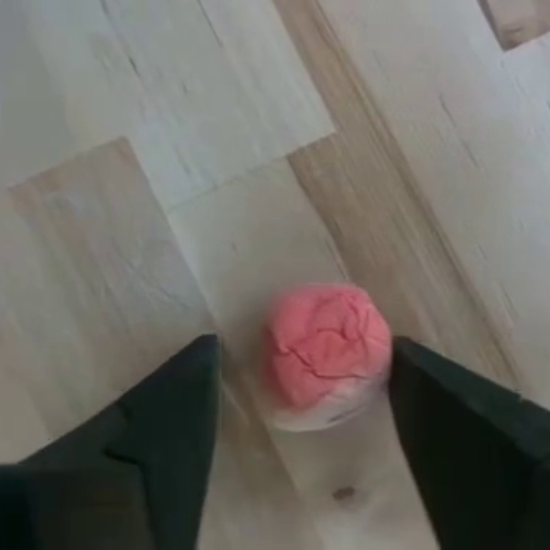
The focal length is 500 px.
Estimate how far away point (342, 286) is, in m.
0.10
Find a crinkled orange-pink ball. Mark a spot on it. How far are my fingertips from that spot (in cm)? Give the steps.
Where the fingertips would meet: pixel (317, 359), depth ≈ 10.9 cm
Crinkled orange-pink ball: pixel (329, 338), depth ≈ 9.7 cm
Forward = object depth - fingertip depth = 9.7 - 10.9 = -1.2 cm
Right of the fingertips ≈ 0.1 cm
Down from the fingertips ≈ -0.6 cm
Distance = sqrt(forward^2 + right^2 + down^2) = sqrt((-1.2)^2 + 0.1^2 + (-0.6)^2) = 1.3 cm
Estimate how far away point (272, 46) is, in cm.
11.3
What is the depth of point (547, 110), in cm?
11.5
